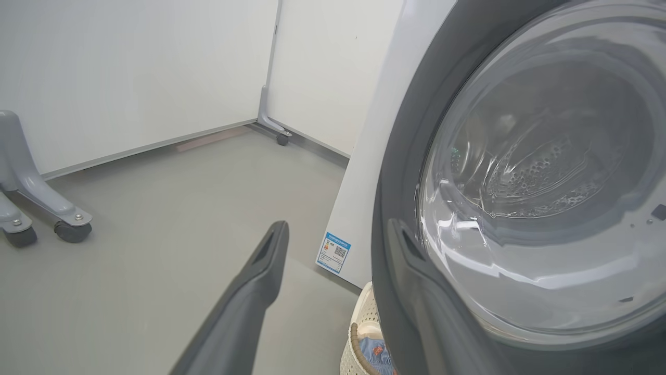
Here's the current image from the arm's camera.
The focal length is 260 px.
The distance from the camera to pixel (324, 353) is 46.2 centimetres.
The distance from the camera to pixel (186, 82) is 77.0 centimetres.
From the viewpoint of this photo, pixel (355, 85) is 94.3 centimetres away.
